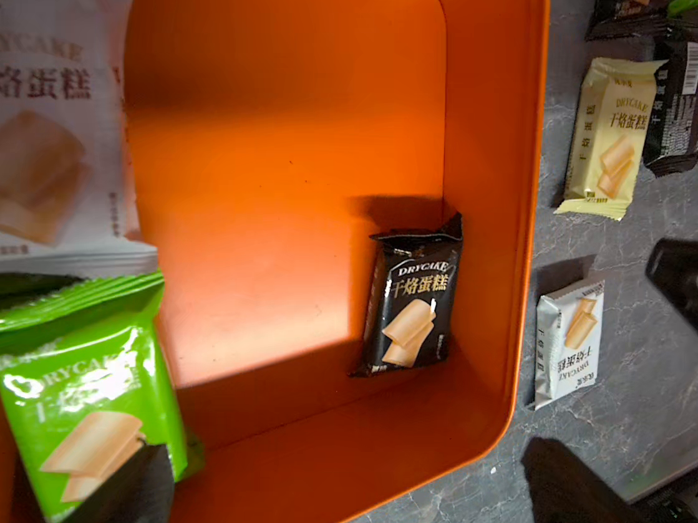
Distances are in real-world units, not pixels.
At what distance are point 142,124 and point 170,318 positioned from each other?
0.070 metres

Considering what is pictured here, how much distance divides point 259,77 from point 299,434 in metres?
0.147

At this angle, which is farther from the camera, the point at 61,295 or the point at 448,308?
the point at 448,308

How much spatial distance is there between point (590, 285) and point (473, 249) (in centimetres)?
11.0

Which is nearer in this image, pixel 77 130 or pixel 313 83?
pixel 77 130

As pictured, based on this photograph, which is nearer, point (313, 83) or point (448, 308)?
point (313, 83)

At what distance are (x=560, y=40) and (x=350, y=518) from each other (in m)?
0.228

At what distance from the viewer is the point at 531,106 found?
142 mm

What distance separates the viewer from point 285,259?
7.16 inches

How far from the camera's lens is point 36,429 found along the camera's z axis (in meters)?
0.131

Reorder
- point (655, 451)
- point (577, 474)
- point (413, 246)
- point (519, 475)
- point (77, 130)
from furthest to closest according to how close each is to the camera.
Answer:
point (655, 451)
point (519, 475)
point (413, 246)
point (77, 130)
point (577, 474)

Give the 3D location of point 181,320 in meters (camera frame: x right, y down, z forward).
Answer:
(-0.067, 0.021, 0.171)

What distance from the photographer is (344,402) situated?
217mm

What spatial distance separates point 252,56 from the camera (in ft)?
0.497

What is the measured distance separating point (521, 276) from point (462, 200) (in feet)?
0.146

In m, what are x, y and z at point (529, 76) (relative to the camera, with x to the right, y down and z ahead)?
(0.062, -0.059, 0.139)

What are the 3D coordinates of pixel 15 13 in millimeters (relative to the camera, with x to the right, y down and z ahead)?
(-83, -58, 101)

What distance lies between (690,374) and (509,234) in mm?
323

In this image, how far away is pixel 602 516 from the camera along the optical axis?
7.4 cm

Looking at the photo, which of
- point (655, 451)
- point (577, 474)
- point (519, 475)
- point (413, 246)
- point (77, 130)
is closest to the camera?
point (577, 474)

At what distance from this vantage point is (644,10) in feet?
0.680

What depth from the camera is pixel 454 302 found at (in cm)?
20.7

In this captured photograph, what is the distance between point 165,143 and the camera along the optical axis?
0.149 meters
